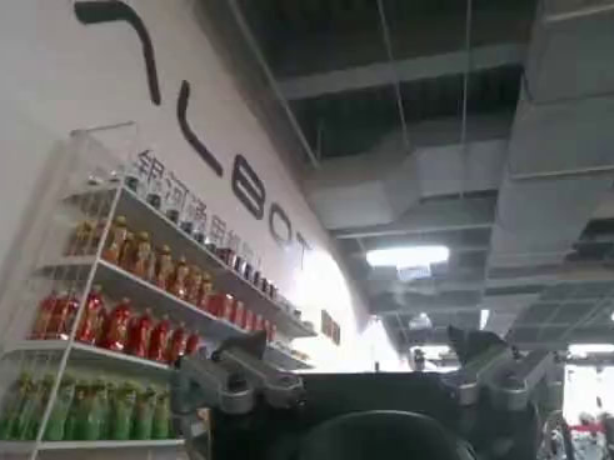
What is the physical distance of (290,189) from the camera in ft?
15.946

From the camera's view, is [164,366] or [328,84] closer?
[164,366]

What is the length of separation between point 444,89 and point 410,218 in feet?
6.922

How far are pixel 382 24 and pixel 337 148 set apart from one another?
184.1cm

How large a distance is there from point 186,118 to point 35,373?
1.912 meters

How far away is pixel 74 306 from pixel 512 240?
5.265m

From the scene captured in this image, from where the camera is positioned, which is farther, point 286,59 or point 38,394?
point 286,59

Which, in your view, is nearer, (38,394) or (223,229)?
(38,394)

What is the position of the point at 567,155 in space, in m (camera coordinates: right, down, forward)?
(2.436, -0.698, 3.681)

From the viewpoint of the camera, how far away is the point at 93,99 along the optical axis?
2.214m

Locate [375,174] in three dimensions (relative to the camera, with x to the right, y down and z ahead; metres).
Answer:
(0.809, -0.647, 4.801)

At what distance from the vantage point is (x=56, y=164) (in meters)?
1.971

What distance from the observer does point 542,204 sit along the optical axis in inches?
176.51

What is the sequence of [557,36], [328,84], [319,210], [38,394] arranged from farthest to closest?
[319,210], [328,84], [557,36], [38,394]

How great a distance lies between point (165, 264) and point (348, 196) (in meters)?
3.322

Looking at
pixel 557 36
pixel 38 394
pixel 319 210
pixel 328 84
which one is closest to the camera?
pixel 38 394

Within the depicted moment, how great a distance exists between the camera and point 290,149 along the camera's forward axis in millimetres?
4992

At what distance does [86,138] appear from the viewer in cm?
196.2

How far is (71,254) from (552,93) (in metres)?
3.336

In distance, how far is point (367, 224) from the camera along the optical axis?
18.915 ft

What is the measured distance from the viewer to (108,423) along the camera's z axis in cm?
169.7

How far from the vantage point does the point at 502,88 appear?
4.038 m

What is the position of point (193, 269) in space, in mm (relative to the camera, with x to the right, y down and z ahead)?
(-619, 217, 2328)
